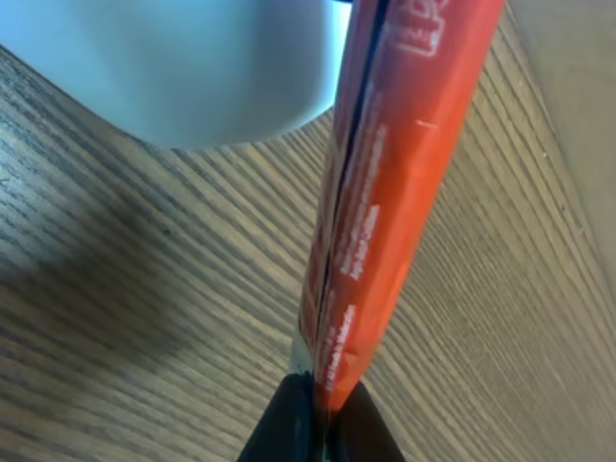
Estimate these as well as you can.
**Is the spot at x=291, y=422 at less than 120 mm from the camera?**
Yep

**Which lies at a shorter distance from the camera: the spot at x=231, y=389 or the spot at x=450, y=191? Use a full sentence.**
Of the two, the spot at x=231, y=389 and the spot at x=450, y=191, the one nearest the camera is the spot at x=231, y=389.

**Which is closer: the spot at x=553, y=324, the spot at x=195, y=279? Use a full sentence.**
Between the spot at x=553, y=324 and the spot at x=195, y=279, the one that comes first in depth is the spot at x=195, y=279.

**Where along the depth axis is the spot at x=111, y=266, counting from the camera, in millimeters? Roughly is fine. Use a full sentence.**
Looking through the camera, the spot at x=111, y=266 is about 126 mm away.

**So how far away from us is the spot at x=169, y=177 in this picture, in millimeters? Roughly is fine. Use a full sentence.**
In camera coordinates, the spot at x=169, y=177 has a depth of 130 mm.

